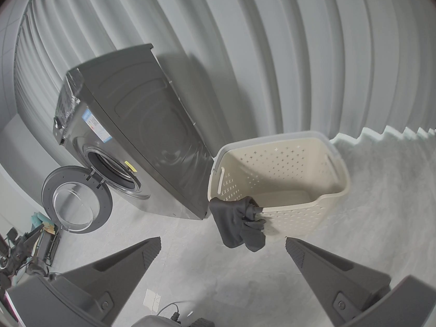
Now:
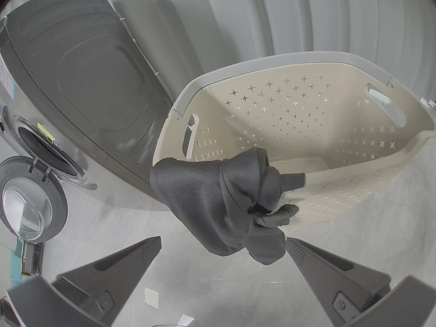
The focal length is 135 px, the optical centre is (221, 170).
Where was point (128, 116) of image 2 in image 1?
[179, 158]
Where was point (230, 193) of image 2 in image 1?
[236, 212]
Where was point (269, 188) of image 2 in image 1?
[249, 211]
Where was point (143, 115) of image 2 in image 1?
[187, 156]
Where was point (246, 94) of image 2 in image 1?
[252, 155]
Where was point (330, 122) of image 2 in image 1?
[307, 170]
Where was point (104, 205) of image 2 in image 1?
[138, 210]
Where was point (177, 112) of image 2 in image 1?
[215, 170]
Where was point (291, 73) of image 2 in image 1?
[279, 145]
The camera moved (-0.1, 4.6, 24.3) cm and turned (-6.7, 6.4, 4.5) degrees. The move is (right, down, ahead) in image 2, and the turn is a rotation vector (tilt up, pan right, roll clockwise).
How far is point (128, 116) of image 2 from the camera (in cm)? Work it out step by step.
Same point in image 1: (179, 158)
Lens distortion: too large to triangulate
Estimated depth ≈ 31.5 cm
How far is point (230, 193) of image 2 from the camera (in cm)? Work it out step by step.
Same point in image 1: (236, 212)
Lens distortion: small
Corrected for the turn = (236, 212) rotated by (6.7, -6.4, -4.5) degrees = (223, 194)
Disparity in x = 223 - 230 = -7 px, too small to triangulate
Estimated depth ≈ 10.7 cm
